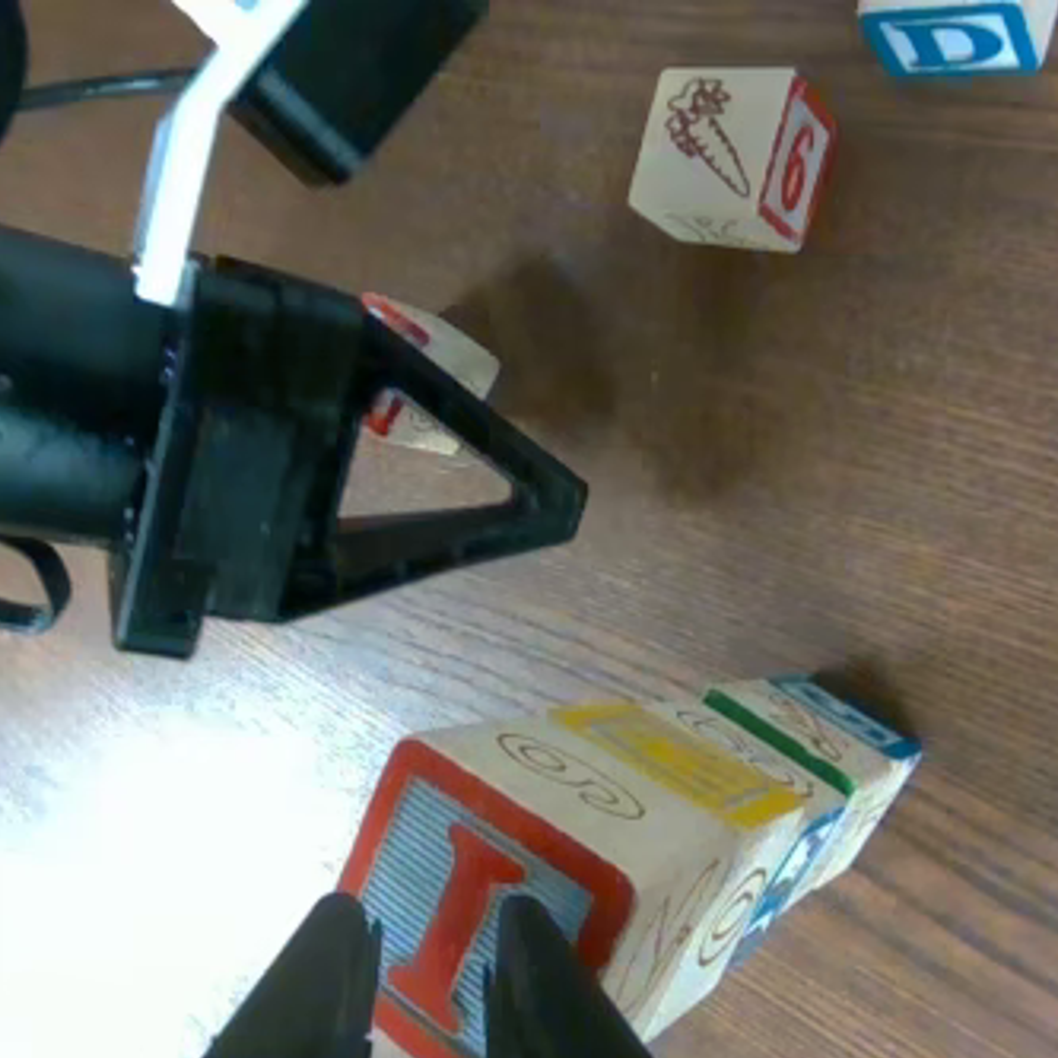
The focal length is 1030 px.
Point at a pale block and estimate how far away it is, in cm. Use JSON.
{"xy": [738, 131], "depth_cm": 21.2}
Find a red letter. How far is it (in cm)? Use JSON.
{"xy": [484, 868], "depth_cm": 11.0}
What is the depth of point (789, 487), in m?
0.235
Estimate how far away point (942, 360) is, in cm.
21.6
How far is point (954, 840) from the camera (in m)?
0.211
